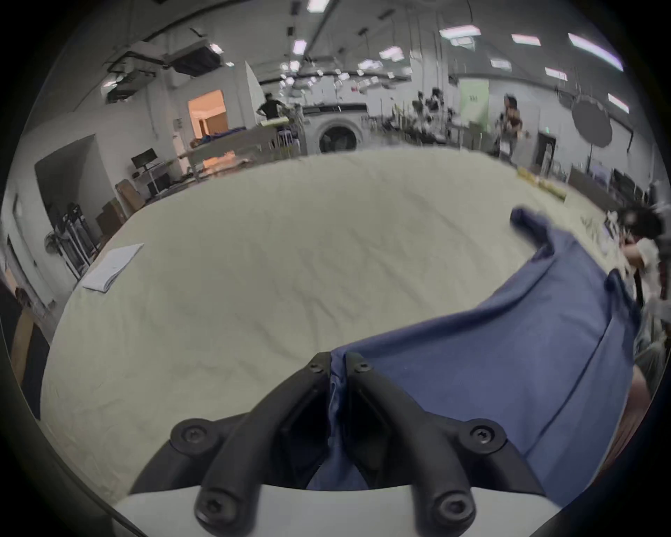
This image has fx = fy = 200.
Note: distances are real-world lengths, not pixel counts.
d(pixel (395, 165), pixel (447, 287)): 47.9 cm.
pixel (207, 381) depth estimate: 13.4 cm.
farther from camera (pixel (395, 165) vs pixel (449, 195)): Pixel (395, 165).
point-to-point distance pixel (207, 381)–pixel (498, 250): 40.3 cm.
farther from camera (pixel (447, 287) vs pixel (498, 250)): Pixel (498, 250).
